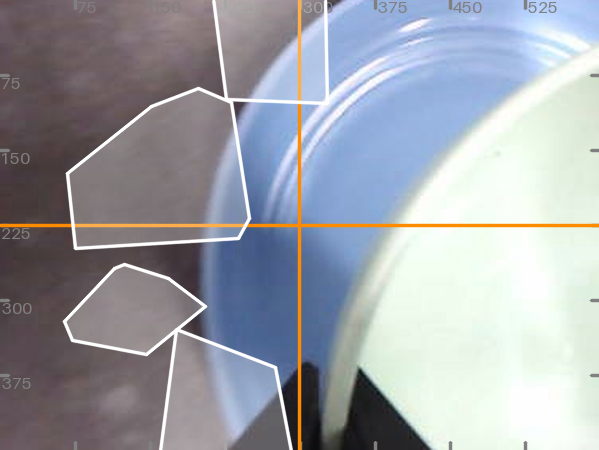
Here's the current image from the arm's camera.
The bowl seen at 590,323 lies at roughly 155 mm from the camera.
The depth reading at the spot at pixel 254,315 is 199 mm.
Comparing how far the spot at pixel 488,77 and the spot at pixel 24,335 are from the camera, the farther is the spot at pixel 488,77.
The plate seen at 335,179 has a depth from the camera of 224 mm.
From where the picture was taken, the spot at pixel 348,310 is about 98 mm away.
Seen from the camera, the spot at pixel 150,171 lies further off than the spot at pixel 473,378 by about 63 mm.
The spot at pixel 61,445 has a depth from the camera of 195 mm.
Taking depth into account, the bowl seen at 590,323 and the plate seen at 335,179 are 93 mm apart.
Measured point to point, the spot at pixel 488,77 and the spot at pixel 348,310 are 168 mm apart.
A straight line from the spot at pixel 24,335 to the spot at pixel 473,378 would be 120 mm long.
